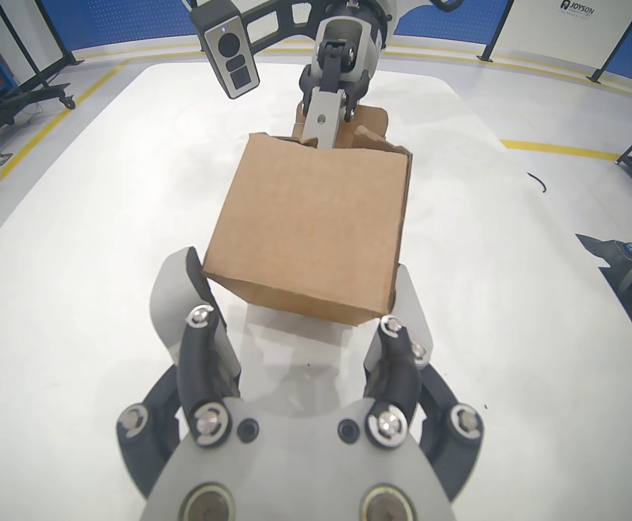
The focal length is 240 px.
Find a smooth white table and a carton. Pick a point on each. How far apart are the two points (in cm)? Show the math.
Smooth white table: pixel (98, 222), depth ≈ 21.2 cm
Carton: pixel (306, 222), depth ≈ 10.6 cm
Difference in the image plane ≈ 19.4 cm
Depth difference = 21.2 - 10.6 = 10.6 cm
Distance = sqrt(difference in the image plane^2 + depth difference^2) = sqrt(19.4^2 + 10.6^2) = 22.1 cm
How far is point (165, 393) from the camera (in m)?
0.08
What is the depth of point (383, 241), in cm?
10.3
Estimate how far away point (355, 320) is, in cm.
13.2
